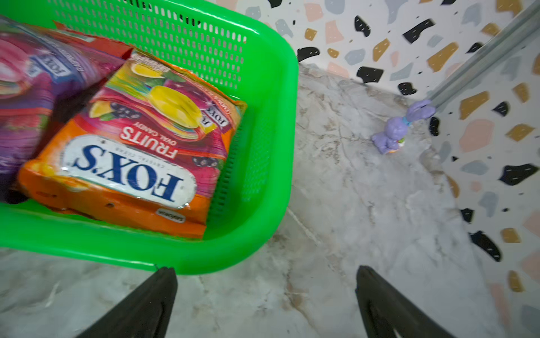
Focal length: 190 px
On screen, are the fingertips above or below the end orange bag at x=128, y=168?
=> Below.
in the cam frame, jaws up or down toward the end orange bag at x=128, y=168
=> Up.
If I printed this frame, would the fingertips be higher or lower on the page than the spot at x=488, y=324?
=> Higher.
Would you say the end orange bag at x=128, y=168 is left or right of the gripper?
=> Left.
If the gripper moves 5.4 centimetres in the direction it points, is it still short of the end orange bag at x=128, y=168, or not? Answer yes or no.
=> Yes.
